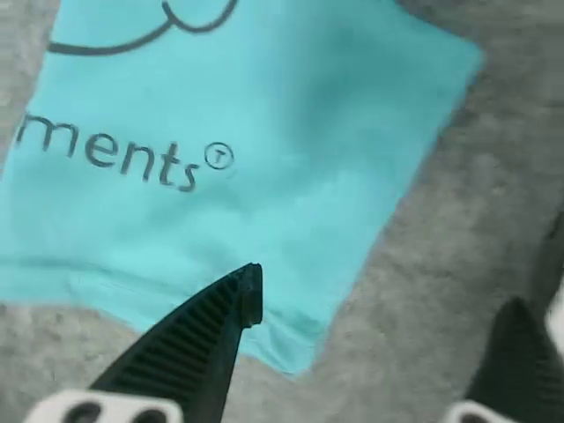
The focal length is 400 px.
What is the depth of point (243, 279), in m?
0.12
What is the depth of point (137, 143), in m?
0.17
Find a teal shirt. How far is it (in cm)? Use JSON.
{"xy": [265, 132], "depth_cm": 17.1}
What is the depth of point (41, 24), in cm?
15.9
